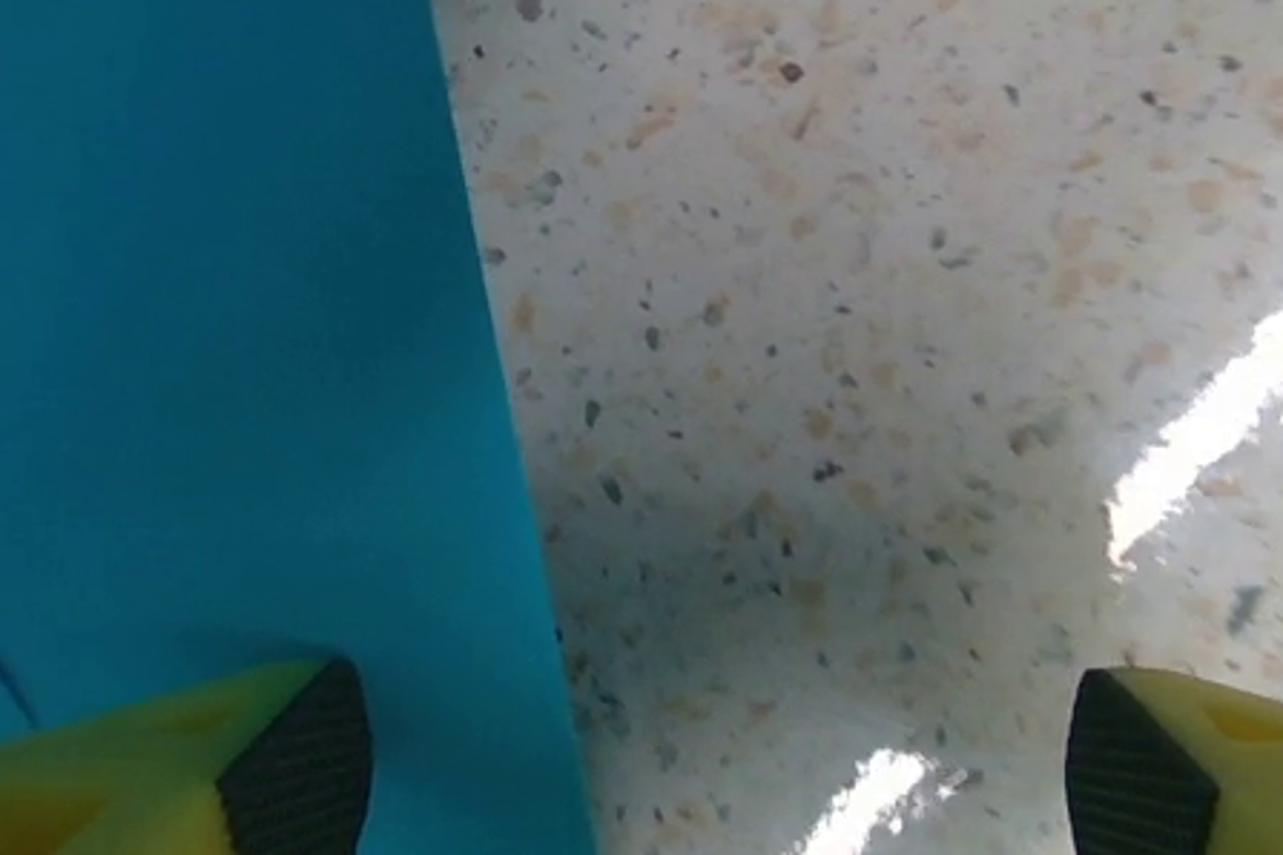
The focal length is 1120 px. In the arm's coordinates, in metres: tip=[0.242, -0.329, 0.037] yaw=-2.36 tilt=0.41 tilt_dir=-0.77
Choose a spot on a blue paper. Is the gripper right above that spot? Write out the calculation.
Blue paper: at (142, 385)
Where the gripper would land: (718, 622)
Gap right in the image ≈ -0.061 m
Gap up in the image ≈ 0.025 m
Image right, in the arm's axes = (cos(yaw), sin(yaw)) = (cos(-2.36), sin(-2.36)) = (-0.710, -0.704)
Image up, in the arm's axes = (-sin(yaw), cos(yaw)) = (0.704, -0.710)
Move = gap right · image right + gap up · image up = -0.061 · (-0.710, -0.704) + 0.025 · (0.704, -0.710) = (0.061, 0.025) m
New position = tip + move = (0.242, -0.329) + (0.061, 0.025) = (0.303, -0.304) m
Length of the move = √(0.061² + 0.025²) = 0.066 m
Lined up (within 0.02 m)? 0.066 ≥ 0.02, so no
